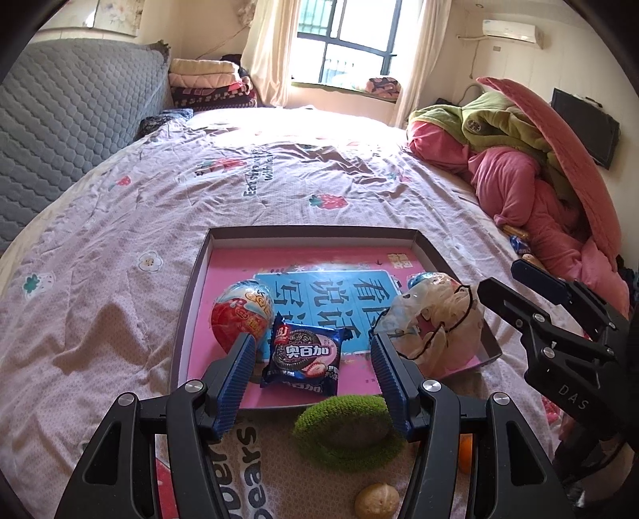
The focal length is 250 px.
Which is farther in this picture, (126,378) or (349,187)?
(349,187)

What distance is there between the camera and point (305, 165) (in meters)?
0.55

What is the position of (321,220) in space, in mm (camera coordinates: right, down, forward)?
(9, -85, 389)

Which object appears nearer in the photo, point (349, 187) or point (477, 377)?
point (477, 377)

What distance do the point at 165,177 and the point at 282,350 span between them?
460 millimetres

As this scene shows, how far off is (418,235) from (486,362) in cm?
21.5

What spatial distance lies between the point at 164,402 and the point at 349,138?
0.92 m

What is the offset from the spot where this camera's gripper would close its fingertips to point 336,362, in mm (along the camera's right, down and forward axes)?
(16, 33, 49)

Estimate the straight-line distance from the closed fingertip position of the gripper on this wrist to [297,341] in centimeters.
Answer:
6.7

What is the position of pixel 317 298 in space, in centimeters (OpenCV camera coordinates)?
(0.2, 2.6, 26.3)

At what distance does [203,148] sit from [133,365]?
60.1 cm

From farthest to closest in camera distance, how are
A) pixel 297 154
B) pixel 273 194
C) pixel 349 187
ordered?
pixel 297 154, pixel 349 187, pixel 273 194

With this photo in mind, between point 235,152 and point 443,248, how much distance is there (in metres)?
0.54

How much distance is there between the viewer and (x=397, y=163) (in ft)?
2.15

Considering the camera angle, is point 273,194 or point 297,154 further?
point 297,154

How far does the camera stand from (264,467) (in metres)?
0.13

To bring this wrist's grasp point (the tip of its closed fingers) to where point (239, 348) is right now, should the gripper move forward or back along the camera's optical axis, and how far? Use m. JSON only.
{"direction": "back", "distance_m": 0.030}

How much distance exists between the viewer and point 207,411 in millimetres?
66

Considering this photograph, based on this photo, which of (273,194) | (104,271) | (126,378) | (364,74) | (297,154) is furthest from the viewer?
(364,74)

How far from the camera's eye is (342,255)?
32.4 centimetres

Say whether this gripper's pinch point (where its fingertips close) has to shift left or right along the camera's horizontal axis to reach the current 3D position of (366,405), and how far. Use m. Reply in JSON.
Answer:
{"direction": "right", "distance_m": 0.032}

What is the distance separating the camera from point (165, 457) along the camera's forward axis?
0.386 feet

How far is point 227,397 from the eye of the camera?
75 millimetres

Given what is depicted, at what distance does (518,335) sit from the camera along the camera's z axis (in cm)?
25.4

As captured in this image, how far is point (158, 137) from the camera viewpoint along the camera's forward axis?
1.955 ft

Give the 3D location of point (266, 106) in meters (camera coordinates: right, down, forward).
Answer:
(-0.473, -1.624, 1.961)

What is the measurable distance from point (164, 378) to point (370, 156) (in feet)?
2.39
